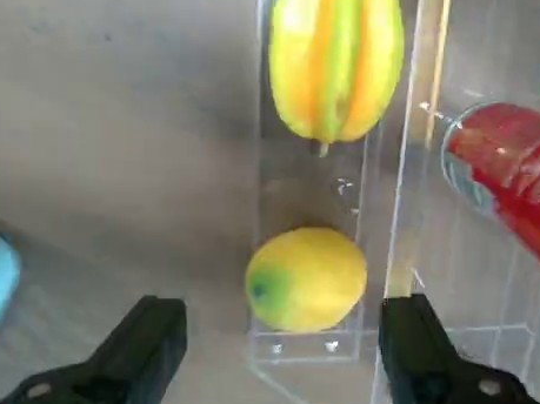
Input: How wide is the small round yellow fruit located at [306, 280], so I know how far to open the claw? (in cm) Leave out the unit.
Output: 7.2
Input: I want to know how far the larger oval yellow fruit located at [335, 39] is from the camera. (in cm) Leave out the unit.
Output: 21.8
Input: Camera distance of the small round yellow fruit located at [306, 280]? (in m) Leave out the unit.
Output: 0.252
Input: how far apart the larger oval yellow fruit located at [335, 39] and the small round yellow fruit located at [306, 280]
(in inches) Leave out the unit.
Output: 5.1
